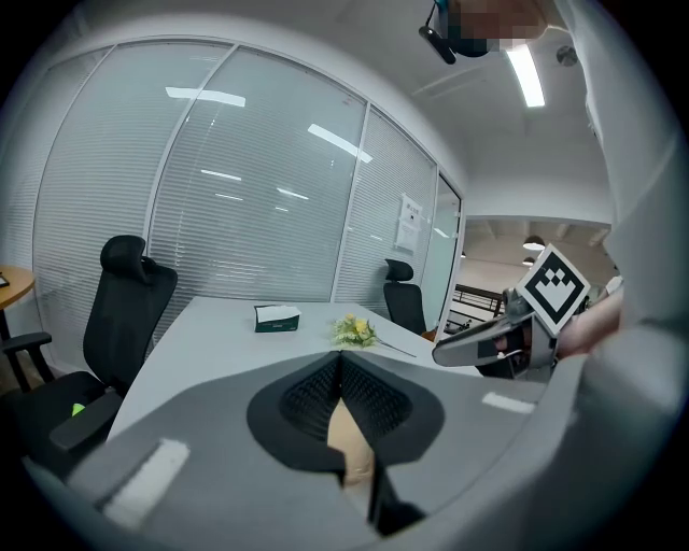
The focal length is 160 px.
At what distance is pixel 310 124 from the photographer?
2.606 ft

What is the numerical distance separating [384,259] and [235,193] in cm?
108.7

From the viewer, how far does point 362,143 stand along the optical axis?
100.9 centimetres

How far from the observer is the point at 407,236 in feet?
4.706

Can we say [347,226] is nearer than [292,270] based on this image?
No

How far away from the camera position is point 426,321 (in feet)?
6.745

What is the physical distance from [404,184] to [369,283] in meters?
0.959

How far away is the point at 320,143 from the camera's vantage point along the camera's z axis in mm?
857

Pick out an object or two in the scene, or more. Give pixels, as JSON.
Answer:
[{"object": "container", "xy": [348, 439]}]

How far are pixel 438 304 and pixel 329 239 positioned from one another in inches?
80.31

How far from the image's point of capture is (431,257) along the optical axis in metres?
1.779

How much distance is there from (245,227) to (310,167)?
51.4 cm

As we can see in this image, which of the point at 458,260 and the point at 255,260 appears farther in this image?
the point at 458,260

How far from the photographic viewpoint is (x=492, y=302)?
2509mm

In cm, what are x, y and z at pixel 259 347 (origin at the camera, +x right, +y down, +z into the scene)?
(-24.7, 22.5, 43.4)

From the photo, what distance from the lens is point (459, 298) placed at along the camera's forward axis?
9.916 feet

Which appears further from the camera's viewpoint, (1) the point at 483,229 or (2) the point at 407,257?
(1) the point at 483,229

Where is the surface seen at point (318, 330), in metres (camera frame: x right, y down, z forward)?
(-0.097, 0.237, 0.632)
